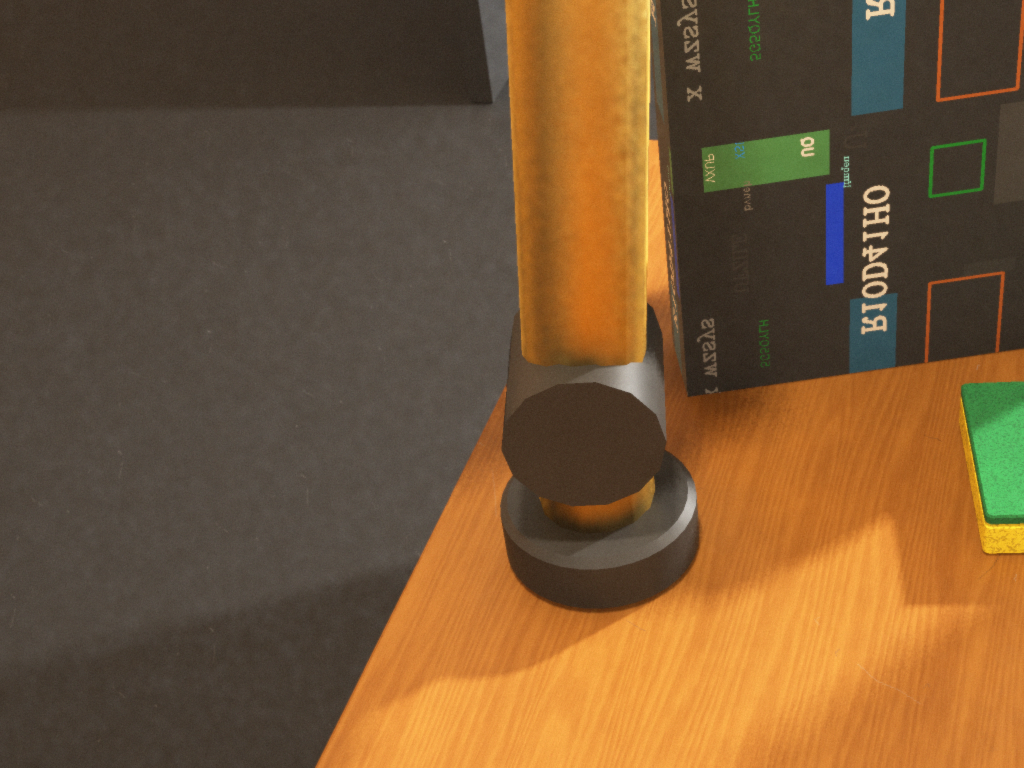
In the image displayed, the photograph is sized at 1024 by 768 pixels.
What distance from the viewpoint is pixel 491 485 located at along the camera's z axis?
900 mm

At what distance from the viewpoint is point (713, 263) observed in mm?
884

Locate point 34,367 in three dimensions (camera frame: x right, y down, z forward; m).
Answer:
(-0.626, -0.022, 2.173)

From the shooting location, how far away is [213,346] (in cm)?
216.2

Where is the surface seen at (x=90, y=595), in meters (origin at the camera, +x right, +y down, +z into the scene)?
(-0.463, 0.232, 1.819)

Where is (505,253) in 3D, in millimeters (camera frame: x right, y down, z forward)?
(-9, -177, 2251)

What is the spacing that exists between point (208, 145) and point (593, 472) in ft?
6.348

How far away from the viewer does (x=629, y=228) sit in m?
0.710

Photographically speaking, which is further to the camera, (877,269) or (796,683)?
(877,269)

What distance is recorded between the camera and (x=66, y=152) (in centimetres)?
262.7

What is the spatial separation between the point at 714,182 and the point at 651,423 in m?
0.165

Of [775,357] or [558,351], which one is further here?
[775,357]

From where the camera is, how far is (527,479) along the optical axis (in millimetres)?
774

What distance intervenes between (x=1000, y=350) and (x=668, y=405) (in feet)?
0.624

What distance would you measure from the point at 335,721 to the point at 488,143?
111.0 cm

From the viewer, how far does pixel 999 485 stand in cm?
81.5

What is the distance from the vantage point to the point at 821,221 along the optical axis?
0.873 m

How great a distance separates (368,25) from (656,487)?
2.157 m

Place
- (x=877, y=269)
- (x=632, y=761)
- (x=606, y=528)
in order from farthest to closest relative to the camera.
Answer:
(x=877, y=269)
(x=606, y=528)
(x=632, y=761)

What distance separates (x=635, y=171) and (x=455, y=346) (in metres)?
1.409

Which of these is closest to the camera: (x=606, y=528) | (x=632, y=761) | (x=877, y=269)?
(x=632, y=761)

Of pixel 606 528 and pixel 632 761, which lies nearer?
pixel 632 761

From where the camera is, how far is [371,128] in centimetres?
256.9
